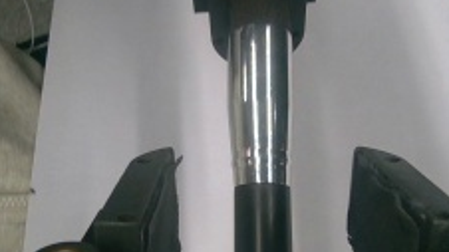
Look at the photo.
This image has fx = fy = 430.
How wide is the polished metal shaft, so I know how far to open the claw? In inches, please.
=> Around 0.6 inches.
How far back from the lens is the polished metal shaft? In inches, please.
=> Around 4.6 inches.
